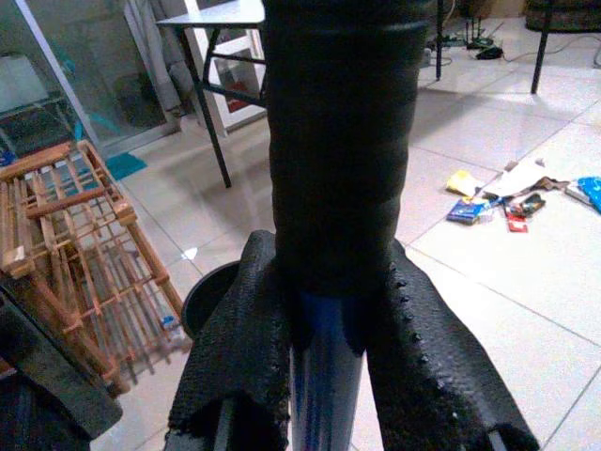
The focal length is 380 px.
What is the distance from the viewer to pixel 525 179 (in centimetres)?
132.9

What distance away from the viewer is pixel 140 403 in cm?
94.9

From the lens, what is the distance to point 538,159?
137.9cm

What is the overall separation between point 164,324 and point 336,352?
1.136 m

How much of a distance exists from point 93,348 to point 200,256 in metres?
0.534

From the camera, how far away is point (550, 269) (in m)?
1.052

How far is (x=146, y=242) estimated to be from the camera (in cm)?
84.7

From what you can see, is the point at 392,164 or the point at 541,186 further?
the point at 541,186

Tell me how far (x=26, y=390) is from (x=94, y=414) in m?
0.173

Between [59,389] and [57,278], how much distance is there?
0.264m

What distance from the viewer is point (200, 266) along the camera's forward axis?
4.361 ft

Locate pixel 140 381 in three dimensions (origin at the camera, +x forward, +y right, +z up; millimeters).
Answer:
(999, -424, -427)

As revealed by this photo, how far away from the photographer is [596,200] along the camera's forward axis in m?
1.198

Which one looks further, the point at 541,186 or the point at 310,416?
the point at 541,186

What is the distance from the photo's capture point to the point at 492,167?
1.490 metres

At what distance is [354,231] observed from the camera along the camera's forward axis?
0.206 feet

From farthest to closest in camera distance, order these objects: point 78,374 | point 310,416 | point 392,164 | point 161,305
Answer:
point 161,305 → point 78,374 → point 310,416 → point 392,164

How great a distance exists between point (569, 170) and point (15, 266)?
1699 mm

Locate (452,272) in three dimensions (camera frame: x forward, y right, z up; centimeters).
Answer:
(110.7, 44.7, -15.2)

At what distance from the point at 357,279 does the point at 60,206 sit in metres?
0.935

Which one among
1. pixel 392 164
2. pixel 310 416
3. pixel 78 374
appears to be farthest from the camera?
pixel 78 374

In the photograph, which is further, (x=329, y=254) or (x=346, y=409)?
(x=346, y=409)

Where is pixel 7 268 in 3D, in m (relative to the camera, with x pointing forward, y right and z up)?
(0.700, -0.542, -0.089)
